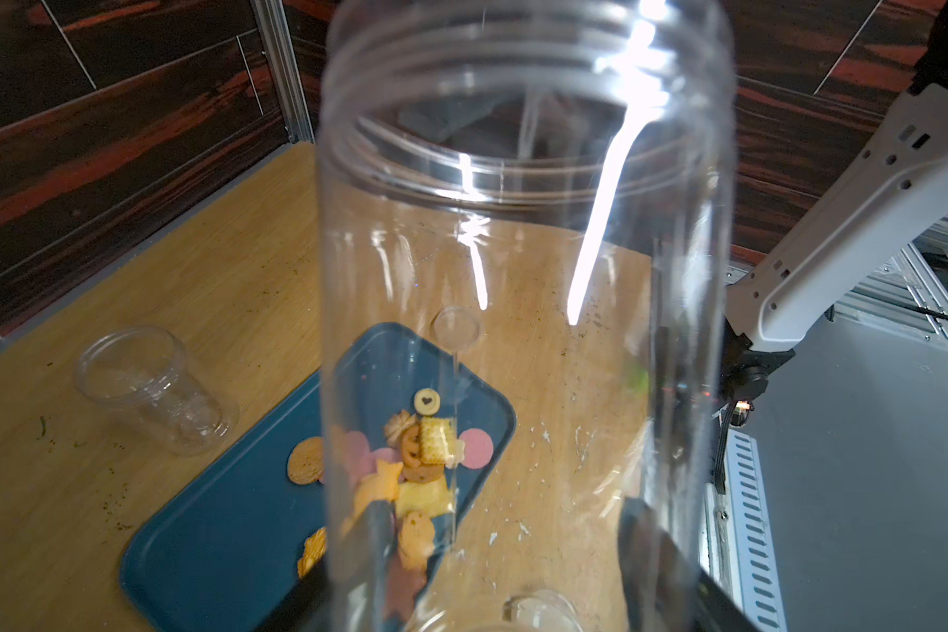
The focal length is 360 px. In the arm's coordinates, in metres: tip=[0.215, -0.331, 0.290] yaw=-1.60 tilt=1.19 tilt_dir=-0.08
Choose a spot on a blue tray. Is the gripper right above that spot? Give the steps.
Blue tray: at (208, 561)
Spot straight below the gripper: (454, 615)
Offset right in the image ≈ -0.210 m
Offset up in the image ≈ 0.031 m
Image right, in the arm's axes = (cos(yaw), sin(yaw)) = (cos(-1.60), sin(-1.60)) = (-0.029, -1.000)
Image up, in the arm's axes = (-sin(yaw), cos(yaw)) = (1.000, -0.029)
Move = offset right × image right + offset up × image up = -0.210 × (-0.029, -1.000) + 0.031 × (1.000, -0.029) = (0.037, 0.209) m
Goal = tip + move = (0.215, -0.331) + (0.037, 0.209) = (0.252, -0.122) m
Length of the move = √(0.037² + 0.209²) = 0.212 m
Lined up (within 0.02 m)? 0.212 ≥ 0.02, so no
